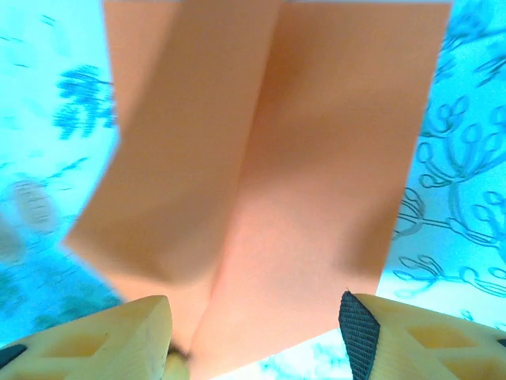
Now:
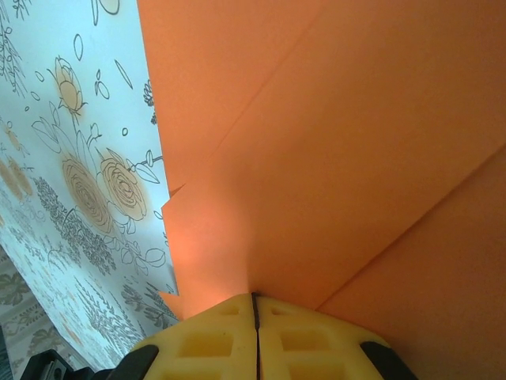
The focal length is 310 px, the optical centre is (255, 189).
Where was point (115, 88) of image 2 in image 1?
[25, 120]
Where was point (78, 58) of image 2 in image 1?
out of view
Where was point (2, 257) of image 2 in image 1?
out of view
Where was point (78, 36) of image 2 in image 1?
out of view
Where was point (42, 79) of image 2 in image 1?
out of view
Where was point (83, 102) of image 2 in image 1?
out of view
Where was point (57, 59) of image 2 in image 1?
out of view
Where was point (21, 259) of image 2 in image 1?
out of view
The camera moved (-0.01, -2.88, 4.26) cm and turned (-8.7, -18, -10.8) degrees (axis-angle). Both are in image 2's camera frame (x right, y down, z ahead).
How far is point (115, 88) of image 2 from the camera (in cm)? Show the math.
Match in image 1: (25, 120)
Lens distortion: small
Corrected for the turn = (25, 120) rotated by (8.7, 18, 10.8) degrees = (161, 53)
Shift in x = 161 - 115 = 46 px
Pixels from centre = 161 - 255 = -94 px
Depth = (focal length · move right - pixels from centre · move ahead) / shift = (310 · (-0.01) - (-94) · 4.26) / 46 = (-3.1 - (-400.44)) / 46 = 397.34 / 46 = 8.6 cm
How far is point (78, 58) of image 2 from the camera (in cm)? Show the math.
Match in image 1: out of view, so can't triangulate
Estimated depth ≈ 9.4 cm
